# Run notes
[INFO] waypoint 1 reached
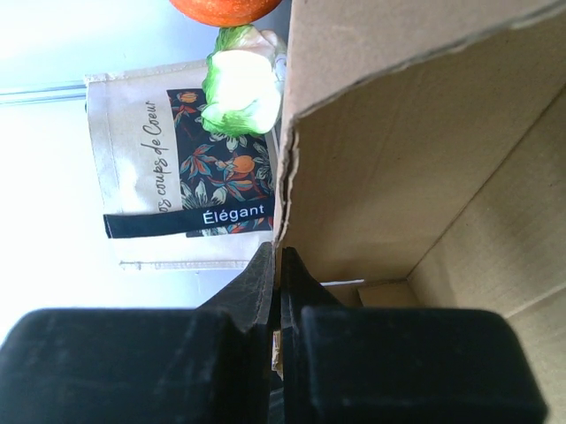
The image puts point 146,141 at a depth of 0.444 metres.
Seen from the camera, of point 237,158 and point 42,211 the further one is point 42,211.
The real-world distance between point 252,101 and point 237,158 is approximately 0.176 metres.
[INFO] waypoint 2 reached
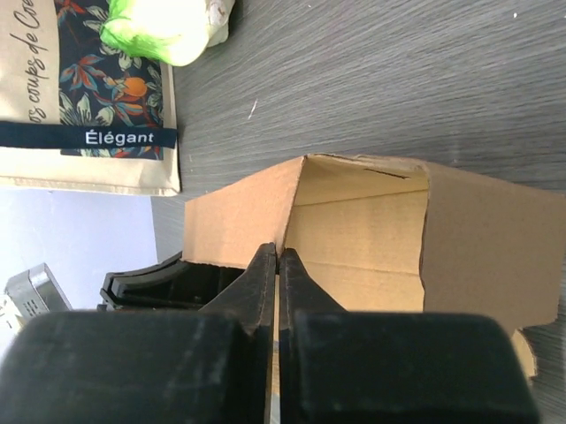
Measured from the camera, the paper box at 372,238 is 0.239 metres away.
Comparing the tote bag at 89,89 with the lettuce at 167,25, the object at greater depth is the tote bag.
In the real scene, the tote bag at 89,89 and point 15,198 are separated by 0.337 metres, point to point.
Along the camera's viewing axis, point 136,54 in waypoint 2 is 0.392 metres out.
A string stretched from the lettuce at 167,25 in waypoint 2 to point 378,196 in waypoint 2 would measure 0.253 metres.
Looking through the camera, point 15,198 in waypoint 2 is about 0.625 metres away.
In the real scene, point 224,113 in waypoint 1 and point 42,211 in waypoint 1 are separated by 0.549 metres, point to point.
